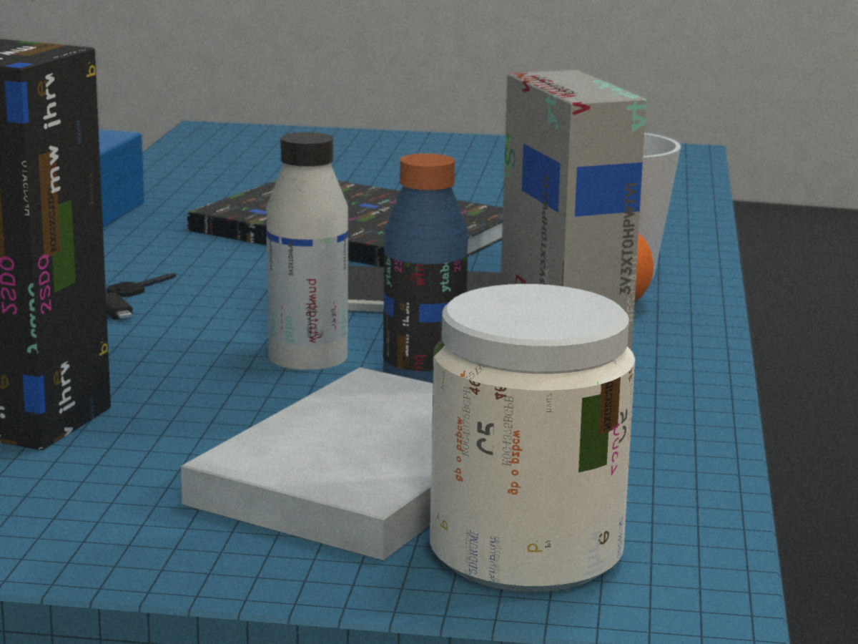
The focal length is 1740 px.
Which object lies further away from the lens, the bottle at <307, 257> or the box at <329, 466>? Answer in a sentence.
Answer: In this photo, of the bottle at <307, 257> and the box at <329, 466>, the more distant one is the bottle.
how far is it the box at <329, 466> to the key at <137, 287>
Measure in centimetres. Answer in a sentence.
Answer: A straight line from the box at <329, 466> to the key at <137, 287> would be 36.1 cm long.
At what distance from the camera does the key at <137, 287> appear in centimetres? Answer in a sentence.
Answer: The distance between the lens and the key at <137, 287> is 114.0 cm.
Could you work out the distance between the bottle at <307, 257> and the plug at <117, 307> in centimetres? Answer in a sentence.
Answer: Measured in 3D, the distance from the bottle at <307, 257> to the plug at <117, 307> is 16.2 cm.
